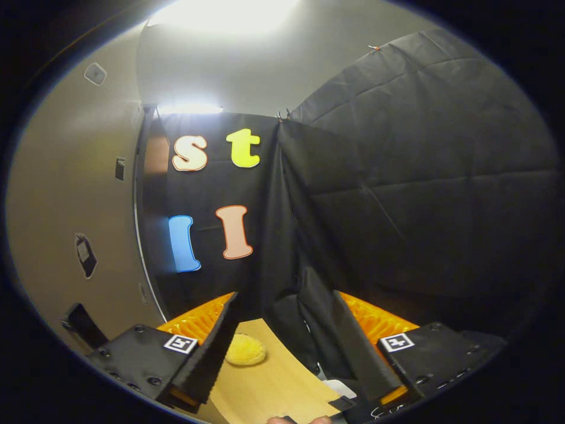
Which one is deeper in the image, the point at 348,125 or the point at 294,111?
The point at 294,111

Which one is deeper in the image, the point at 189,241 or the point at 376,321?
The point at 189,241

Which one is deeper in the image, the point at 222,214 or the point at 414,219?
The point at 222,214

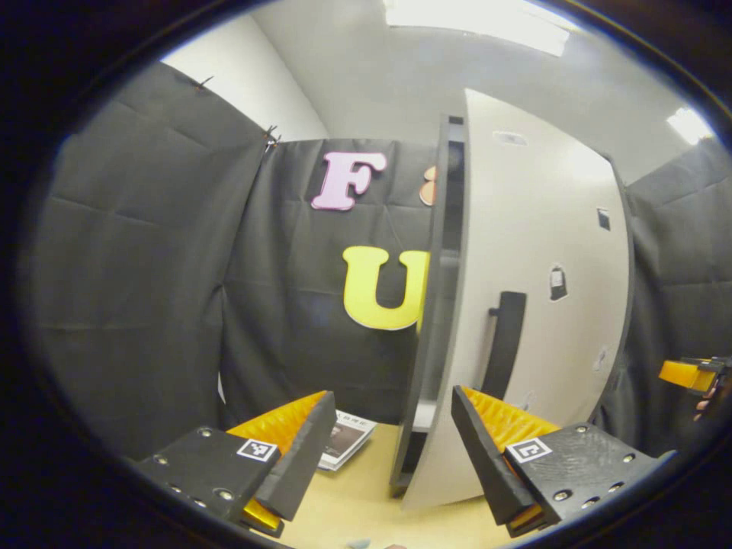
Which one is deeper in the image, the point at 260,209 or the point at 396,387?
The point at 260,209

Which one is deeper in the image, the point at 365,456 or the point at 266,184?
The point at 266,184

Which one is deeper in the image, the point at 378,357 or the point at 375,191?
The point at 375,191

